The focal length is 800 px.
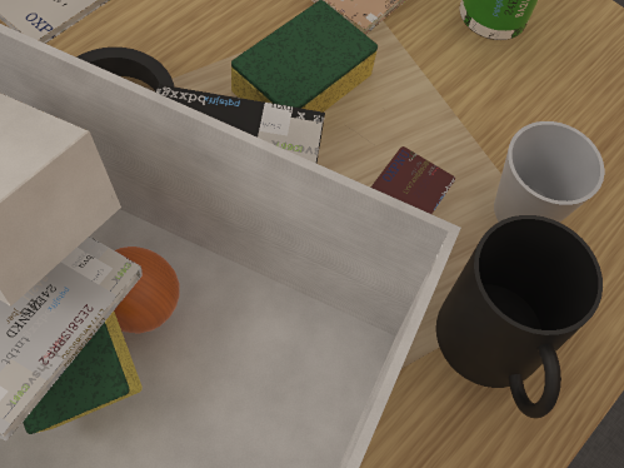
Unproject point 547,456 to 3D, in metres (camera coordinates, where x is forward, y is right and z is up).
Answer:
(0.562, 0.167, -0.158)

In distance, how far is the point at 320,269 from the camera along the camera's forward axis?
55.4 centimetres

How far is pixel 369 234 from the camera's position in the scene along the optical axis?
19.11 inches

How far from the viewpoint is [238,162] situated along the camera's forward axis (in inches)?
19.02

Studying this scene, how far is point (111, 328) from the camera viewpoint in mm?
505

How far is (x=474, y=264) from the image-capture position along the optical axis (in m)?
0.503

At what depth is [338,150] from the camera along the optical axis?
26.27 inches

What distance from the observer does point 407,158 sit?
0.669 m

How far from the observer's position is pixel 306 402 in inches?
22.15

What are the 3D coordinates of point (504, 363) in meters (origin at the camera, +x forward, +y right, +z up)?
(0.536, 0.130, -0.088)

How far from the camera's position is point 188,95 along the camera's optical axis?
0.588m

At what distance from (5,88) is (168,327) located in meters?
0.197

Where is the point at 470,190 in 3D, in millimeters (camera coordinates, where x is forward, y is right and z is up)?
(660, 132, 36)
